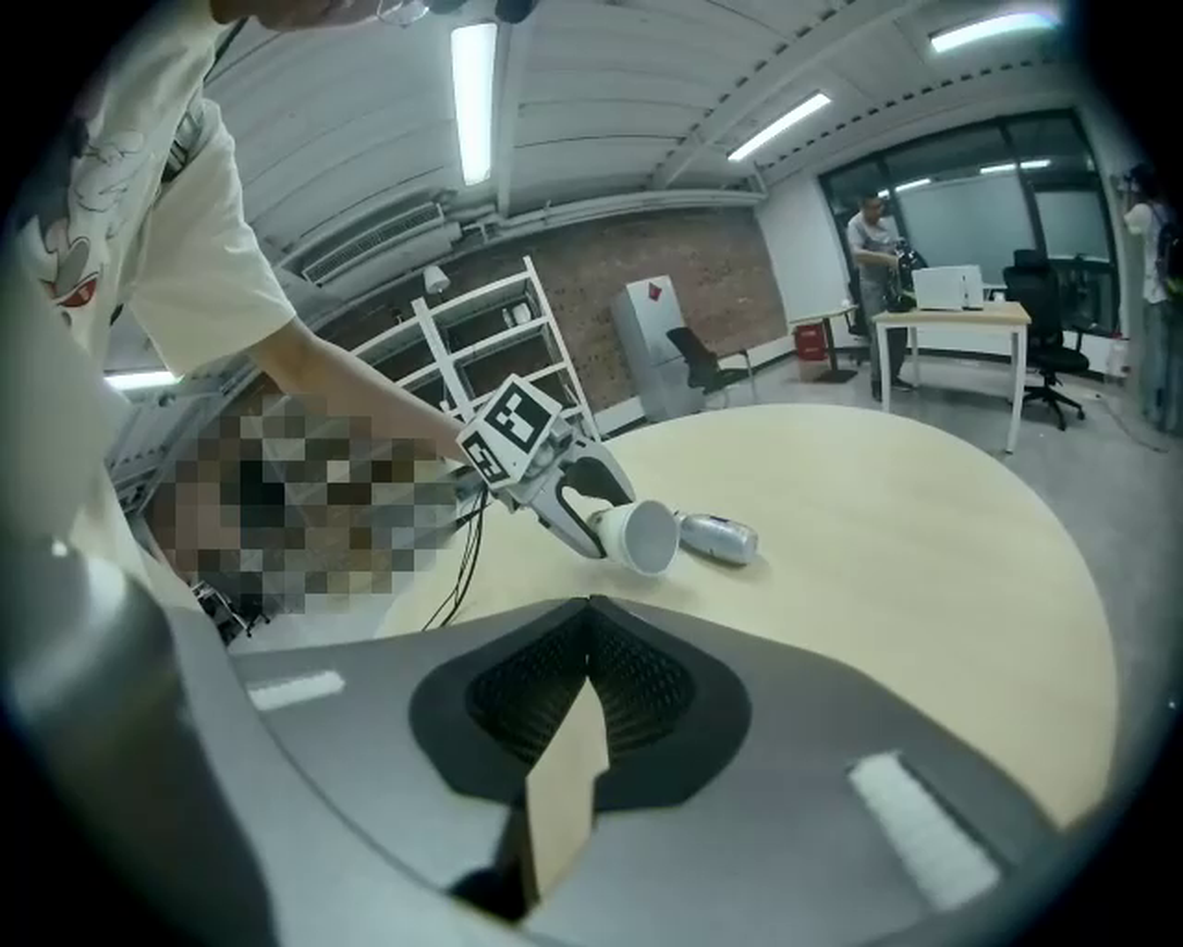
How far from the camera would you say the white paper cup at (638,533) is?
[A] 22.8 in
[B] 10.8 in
B
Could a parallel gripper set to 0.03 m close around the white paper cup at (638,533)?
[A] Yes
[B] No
B
